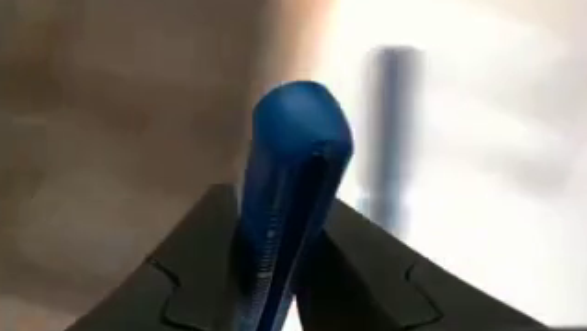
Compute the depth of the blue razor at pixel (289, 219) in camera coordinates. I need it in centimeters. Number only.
7.6
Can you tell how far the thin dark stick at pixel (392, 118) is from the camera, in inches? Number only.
12.1
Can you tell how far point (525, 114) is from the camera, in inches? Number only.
12.2
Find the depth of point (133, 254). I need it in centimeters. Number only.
29.5
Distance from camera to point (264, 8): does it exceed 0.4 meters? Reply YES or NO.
NO
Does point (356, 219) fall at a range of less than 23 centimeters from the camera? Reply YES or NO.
YES
